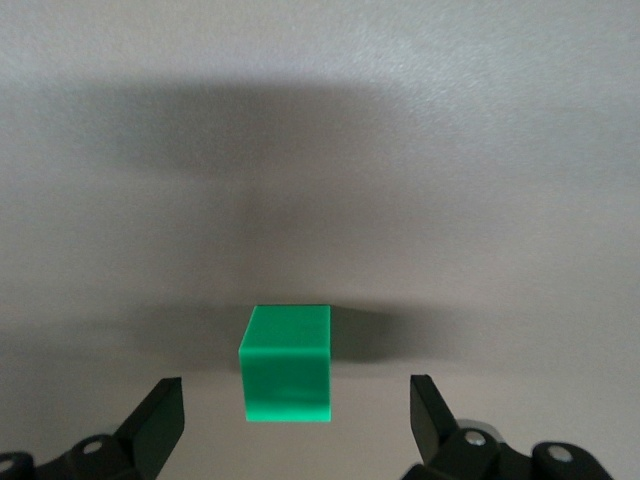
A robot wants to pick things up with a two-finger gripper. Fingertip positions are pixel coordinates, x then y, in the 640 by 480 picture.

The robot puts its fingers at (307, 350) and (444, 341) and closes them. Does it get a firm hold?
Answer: No

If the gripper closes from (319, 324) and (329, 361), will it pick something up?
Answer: No

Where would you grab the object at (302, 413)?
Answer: [[231, 346], [356, 347]]

